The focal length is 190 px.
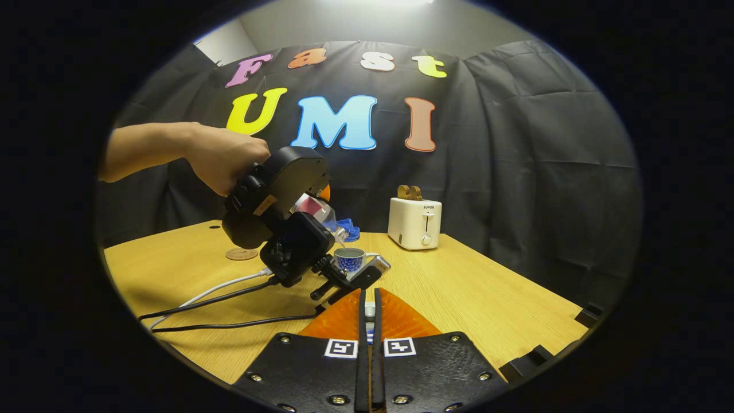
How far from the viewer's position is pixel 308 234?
0.155 m

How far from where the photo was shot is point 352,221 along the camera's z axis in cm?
75.5

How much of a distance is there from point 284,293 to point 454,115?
1013 mm

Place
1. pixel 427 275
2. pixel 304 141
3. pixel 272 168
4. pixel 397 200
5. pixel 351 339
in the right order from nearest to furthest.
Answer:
1. pixel 351 339
2. pixel 272 168
3. pixel 427 275
4. pixel 397 200
5. pixel 304 141

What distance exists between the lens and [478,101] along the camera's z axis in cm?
65.4

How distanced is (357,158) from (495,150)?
61.9 centimetres

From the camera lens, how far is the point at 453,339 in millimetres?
57

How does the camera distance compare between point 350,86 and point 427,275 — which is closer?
point 427,275

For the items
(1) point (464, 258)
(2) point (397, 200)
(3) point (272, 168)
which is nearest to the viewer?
(3) point (272, 168)

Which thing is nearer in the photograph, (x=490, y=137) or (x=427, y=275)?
(x=427, y=275)

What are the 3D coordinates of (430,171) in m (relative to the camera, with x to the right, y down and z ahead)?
(0.274, -0.198, 0.754)

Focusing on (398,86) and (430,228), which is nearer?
(430,228)

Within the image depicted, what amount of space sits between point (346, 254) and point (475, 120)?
88.8 centimetres

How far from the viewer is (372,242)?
61.8cm

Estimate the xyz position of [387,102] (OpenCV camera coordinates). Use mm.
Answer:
(88, -553, 692)

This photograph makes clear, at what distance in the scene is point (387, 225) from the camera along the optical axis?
765mm

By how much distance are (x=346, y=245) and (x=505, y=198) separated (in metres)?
0.659

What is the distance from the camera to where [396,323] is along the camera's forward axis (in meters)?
0.085

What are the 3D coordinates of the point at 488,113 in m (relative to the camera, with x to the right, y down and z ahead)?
(0.594, -0.541, 0.632)

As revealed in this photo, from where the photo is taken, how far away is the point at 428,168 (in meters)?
0.751

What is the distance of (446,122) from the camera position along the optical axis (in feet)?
2.397

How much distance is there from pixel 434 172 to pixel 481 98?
22.84 inches

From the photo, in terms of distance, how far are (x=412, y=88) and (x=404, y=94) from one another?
0.076 meters
